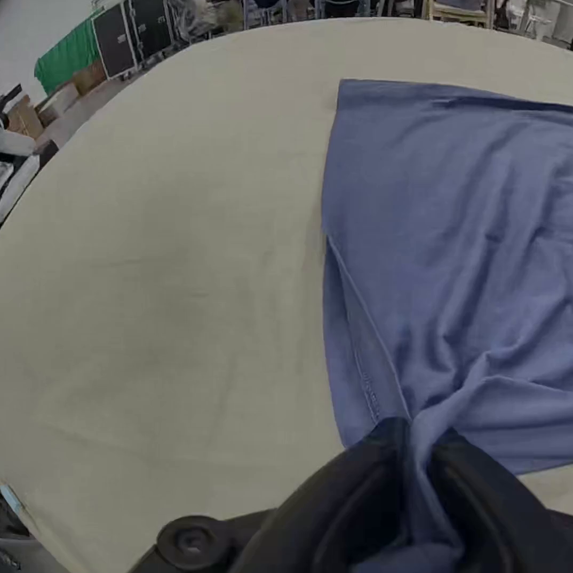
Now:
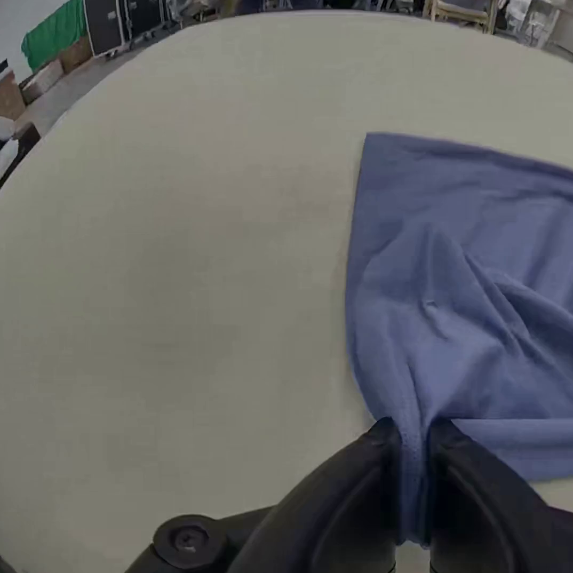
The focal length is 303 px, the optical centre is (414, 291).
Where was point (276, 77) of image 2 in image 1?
[262, 79]
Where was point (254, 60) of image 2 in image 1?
[246, 68]
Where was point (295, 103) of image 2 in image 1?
[273, 96]
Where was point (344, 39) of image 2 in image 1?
[327, 43]
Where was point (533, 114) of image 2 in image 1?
[495, 86]
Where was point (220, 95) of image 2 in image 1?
[213, 98]
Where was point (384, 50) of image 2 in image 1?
[362, 48]
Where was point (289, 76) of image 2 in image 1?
[272, 77]
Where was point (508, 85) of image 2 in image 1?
[476, 66]
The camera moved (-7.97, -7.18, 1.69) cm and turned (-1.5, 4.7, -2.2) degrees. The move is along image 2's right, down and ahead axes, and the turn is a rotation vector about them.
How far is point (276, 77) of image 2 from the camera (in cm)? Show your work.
Same point in image 1: (262, 79)
Lens distortion: too large to triangulate
Depth by eye ≈ 37.3 cm
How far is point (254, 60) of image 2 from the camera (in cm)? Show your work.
Same point in image 1: (246, 68)
Lens distortion: too large to triangulate
Depth by eye ≈ 41.3 cm
